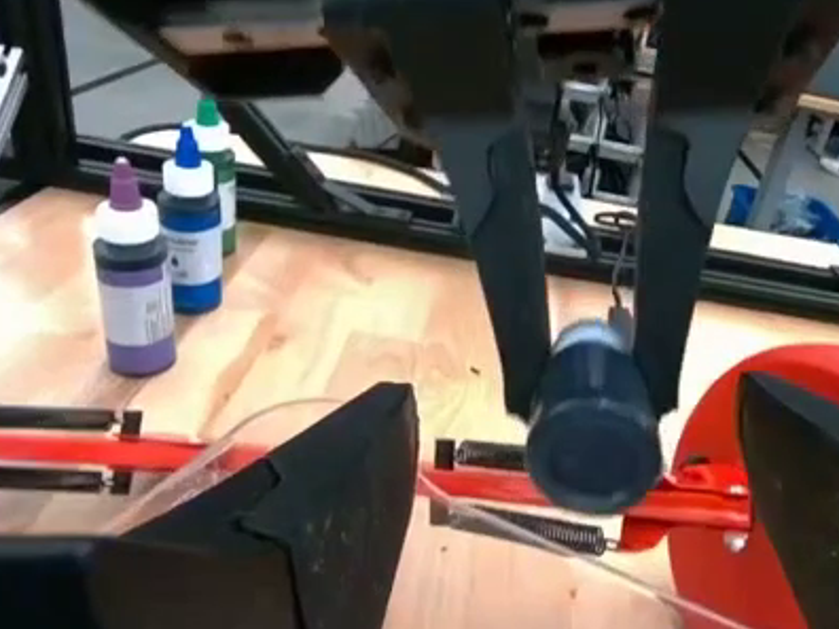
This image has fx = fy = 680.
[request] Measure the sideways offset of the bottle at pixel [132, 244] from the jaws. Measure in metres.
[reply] left 0.206 meters
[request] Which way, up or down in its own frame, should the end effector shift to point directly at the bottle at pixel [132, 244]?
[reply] down
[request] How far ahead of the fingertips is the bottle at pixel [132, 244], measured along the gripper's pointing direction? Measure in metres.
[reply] 0.235 meters
